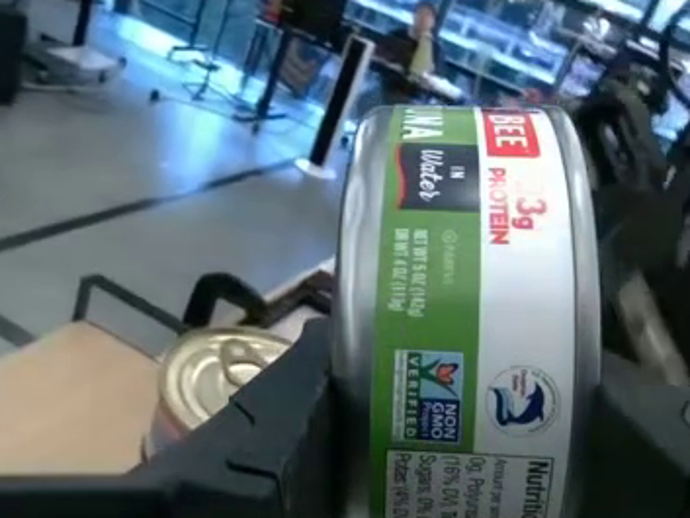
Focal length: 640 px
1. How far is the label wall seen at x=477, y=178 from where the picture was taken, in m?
0.08 metres
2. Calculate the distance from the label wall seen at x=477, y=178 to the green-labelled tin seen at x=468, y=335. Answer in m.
0.02 metres
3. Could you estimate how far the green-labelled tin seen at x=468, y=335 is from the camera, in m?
0.08 metres
